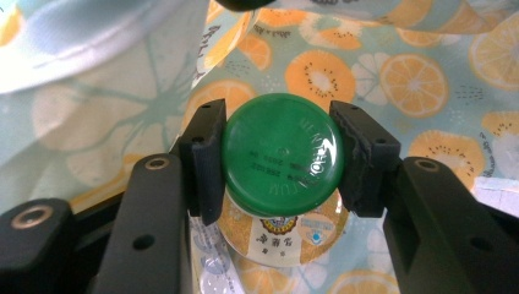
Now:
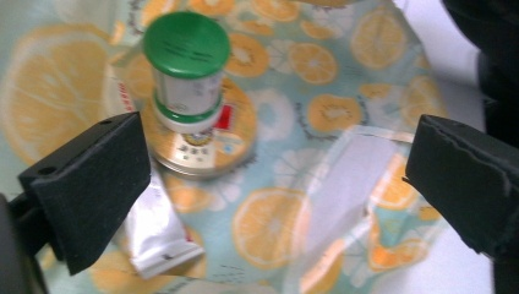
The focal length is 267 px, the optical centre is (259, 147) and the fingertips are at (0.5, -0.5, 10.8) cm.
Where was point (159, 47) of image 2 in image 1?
[244, 162]
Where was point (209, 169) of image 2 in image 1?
[293, 263]
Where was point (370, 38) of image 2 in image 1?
[505, 46]
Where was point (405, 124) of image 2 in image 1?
out of view
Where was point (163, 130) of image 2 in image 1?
[239, 214]
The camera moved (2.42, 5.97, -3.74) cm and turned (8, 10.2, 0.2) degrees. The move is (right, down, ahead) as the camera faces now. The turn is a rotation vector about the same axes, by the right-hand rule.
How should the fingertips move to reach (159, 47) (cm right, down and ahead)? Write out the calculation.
Same point in image 1: (244, 162)
Lens distortion: small
Without the rotation = (244, 162) rotated by (-8, -10.2, -0.2) degrees = (195, 201)
Parallax in y = 201 - 47 = 154 px
Pixels from centre = 201 - 147 = 54 px
Depth = (focal length * move down - pixels from centre * move ahead) / parallax = (267 * 5.97 - 54 * (-3.74)) / 154 = (1593.99 - (-201.96)) / 154 = 1795.95 / 154 = 11.7 cm
Right of the camera = (x - centre x) * depth / focal length = (159 - 259) * 11.7 / 267 = -4.4 cm
Down from the camera = (y - centre y) * depth / focal length = (47 - 147) * 11.7 / 267 = -4.4 cm
Offset = (right, down, depth) - fingertips = (-4.4, -4.4, 11.7) - (0.5, -0.5, 10.8) = (-4.9, -3.9, 0.9) cm
Between the fingers? no
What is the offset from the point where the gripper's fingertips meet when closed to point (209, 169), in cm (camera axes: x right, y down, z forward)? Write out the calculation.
Same point in image 1: (293, 263)
Lens distortion: small
Without the rotation = (293, 263) rotated by (-8, -10.2, -0.2) degrees = (246, 309)
Parallax in y = 309 - 169 = 140 px
Pixels from centre = 309 - 147 = 162 px
Depth = (focal length * move down - pixels from centre * move ahead) / parallax = (267 * 5.97 - 162 * (-3.74)) / 140 = (1593.99 - (-605.88)) / 140 = 2199.87 / 140 = 15.7 cm
Right of the camera = (x - centre x) * depth / focal length = (209 - 259) * 15.7 / 267 = -2.9 cm
Down from the camera = (y - centre y) * depth / focal length = (169 - 147) * 15.7 / 267 = 1.3 cm
Offset = (right, down, depth) - fingertips = (-2.9, 1.3, 15.7) - (0.5, -0.5, 10.8) = (-3.4, 1.8, 4.9) cm
Between the fingers? no
